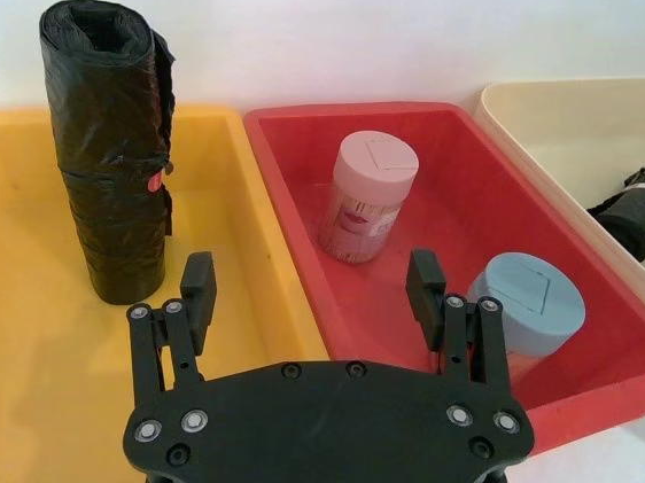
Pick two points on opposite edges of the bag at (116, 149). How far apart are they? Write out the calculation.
Actual span ≈ 5.0 cm
Edges: (56, 157), (170, 143)
Apparent span = √((170 − 56)² + (157 − 143)²) = 115 px
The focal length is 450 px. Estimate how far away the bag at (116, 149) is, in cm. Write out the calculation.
Depth = focal length × actual span / apparent span = 450 × 5.0 / 115 = 19.6 cm
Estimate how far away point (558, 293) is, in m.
0.233
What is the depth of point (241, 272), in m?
0.310
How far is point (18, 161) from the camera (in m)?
0.280
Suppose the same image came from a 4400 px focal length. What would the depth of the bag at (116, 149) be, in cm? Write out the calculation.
Depth = focal length × actual span / apparent span = 4400 × 5.0 / 115 = 191.3 cm
